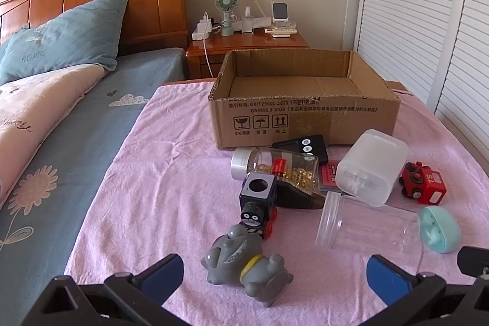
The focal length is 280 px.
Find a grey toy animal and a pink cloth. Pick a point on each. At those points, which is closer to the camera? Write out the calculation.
Grey toy animal: pixel (236, 260), depth: about 21.3 cm
Pink cloth: pixel (168, 194), depth: about 31.6 cm
Depths: 21.3 < 31.6
Closer: grey toy animal
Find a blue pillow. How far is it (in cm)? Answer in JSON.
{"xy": [85, 34], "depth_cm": 75.7}
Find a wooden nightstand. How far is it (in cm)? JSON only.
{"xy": [219, 45], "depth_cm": 97.4}
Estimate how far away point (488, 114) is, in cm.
50.5
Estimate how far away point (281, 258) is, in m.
0.205
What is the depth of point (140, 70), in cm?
84.9
